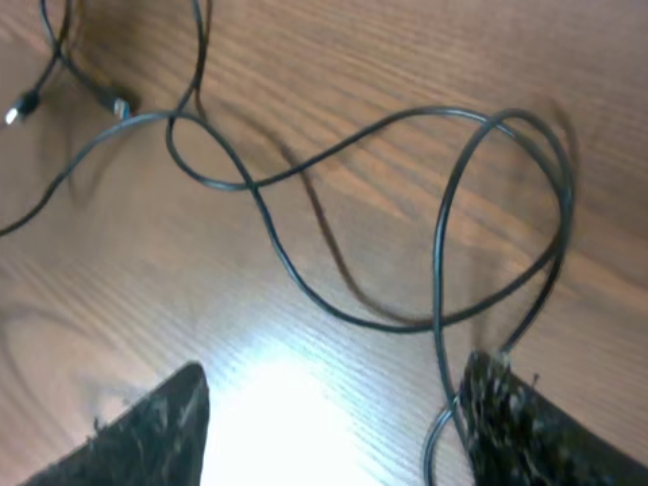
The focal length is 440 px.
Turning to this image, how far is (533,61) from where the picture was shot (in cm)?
27.4

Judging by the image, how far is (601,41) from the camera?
0.869 feet

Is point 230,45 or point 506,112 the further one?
point 230,45

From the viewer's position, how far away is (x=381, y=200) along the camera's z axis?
288mm

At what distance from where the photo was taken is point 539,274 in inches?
10.14

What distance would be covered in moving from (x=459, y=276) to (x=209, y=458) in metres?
0.206

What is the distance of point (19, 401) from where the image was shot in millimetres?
345

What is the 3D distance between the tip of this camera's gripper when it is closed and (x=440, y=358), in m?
0.188

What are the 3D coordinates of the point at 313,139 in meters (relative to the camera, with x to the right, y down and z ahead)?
(-0.007, -0.072, 0.306)

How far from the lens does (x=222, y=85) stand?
0.332 meters

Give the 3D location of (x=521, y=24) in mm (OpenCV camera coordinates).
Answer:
(127, -140, 279)

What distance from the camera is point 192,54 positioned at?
343 millimetres

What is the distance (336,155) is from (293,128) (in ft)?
0.128

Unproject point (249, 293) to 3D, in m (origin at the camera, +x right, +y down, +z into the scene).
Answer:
(-0.052, 0.035, 0.304)

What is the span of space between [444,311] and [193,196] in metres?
0.196

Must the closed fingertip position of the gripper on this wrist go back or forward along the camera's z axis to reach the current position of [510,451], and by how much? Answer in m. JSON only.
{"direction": "back", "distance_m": 0.024}

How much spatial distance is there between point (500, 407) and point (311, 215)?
23.5 cm

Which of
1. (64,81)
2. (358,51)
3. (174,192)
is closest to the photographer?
(358,51)

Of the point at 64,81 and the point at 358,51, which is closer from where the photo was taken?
the point at 358,51

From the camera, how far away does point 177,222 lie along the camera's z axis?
12.88 inches

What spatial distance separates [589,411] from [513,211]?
120 mm

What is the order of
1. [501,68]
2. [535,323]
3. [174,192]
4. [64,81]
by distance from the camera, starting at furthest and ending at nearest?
[64,81] > [174,192] > [501,68] > [535,323]

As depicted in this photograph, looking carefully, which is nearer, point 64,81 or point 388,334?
point 388,334

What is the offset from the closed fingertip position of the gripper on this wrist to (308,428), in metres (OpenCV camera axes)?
(-0.010, 0.085, 0.186)

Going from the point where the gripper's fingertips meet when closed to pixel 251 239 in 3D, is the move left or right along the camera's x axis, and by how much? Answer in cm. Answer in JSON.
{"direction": "left", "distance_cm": 5.1}

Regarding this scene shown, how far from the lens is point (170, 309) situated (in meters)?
0.319

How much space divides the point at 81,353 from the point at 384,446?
0.237 meters
